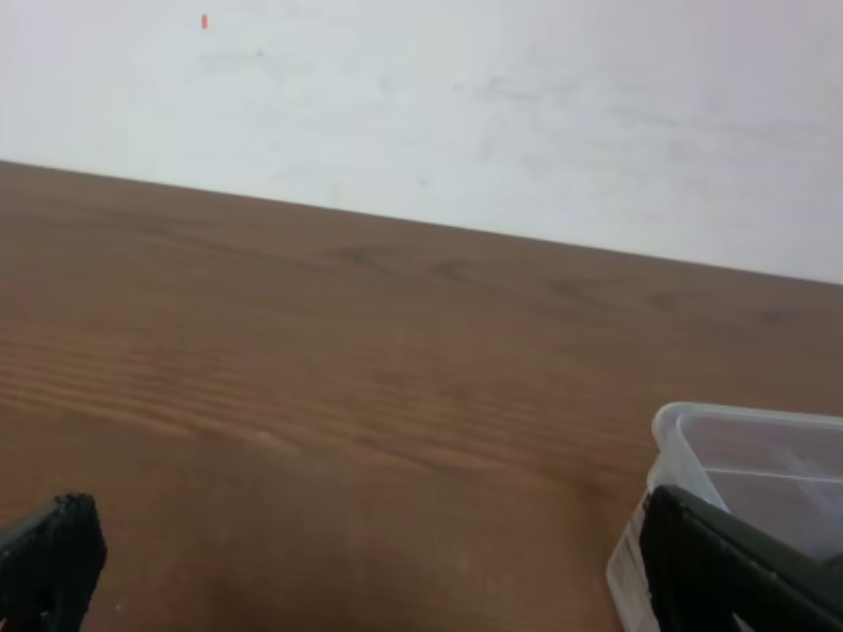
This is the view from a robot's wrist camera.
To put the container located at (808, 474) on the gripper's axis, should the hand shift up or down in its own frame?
down
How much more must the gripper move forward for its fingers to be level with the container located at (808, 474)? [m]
0.130 m
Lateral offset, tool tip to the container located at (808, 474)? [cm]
20.6 cm to the right
